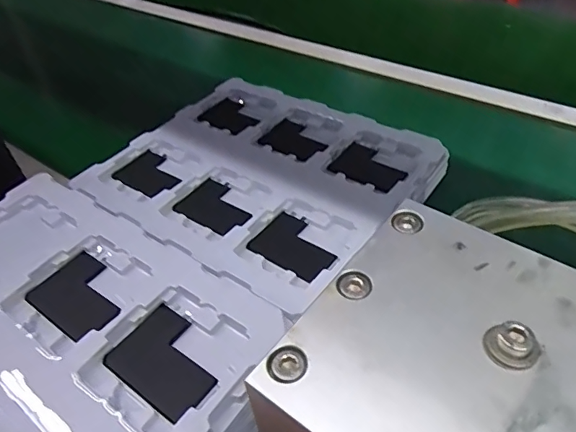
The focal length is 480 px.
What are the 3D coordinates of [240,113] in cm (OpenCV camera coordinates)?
(-6.0, -13.0, 61.1)

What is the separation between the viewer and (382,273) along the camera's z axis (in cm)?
13.7

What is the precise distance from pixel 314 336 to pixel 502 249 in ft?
0.201

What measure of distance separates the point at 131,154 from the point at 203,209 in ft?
0.384

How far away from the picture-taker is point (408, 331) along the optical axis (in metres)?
0.126

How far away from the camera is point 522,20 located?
0.795 metres

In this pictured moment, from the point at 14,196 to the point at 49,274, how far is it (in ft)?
0.357

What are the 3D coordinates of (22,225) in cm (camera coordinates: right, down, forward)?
(-24.2, 0.9, 43.6)

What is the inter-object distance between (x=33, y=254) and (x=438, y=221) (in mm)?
358

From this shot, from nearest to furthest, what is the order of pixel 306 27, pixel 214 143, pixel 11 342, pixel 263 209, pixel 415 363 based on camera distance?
pixel 415 363
pixel 11 342
pixel 263 209
pixel 214 143
pixel 306 27

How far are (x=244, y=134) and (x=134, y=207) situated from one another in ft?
0.519

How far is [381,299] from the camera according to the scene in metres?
0.132

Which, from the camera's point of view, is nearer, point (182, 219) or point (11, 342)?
point (11, 342)

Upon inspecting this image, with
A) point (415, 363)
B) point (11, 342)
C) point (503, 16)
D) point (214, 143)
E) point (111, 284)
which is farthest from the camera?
point (503, 16)

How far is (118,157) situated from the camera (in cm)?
53.3

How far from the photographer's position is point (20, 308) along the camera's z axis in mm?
365

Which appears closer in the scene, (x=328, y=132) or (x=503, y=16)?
(x=328, y=132)

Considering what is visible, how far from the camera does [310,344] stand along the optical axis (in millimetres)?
122

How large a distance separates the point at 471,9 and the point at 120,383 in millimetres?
859

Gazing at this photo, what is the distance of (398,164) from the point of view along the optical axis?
53.2 cm

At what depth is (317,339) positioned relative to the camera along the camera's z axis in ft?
0.404

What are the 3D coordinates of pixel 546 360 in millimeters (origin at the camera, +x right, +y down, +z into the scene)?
(62, 35, 115)

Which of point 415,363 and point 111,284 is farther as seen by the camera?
point 111,284
